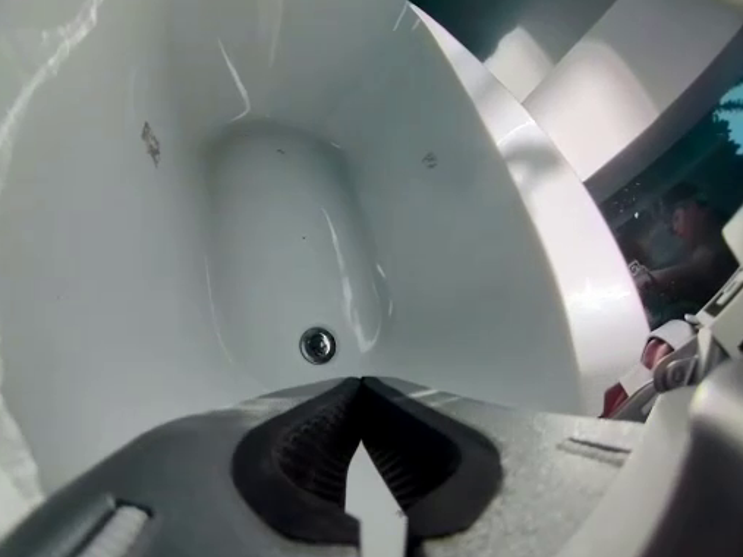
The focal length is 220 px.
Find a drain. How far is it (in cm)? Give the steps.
Pixel: (320, 345)
Edges: (299, 345), (336, 345)
Apparent size = 336 - 299 = 37 px
True size ≈ 6.8 cm
Depth = focal length · true size / apparent size = 220 · 6.8 / 37 = 40.4 cm
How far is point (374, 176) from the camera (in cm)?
55.1
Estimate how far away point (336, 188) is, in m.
0.586
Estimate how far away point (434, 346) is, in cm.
40.4
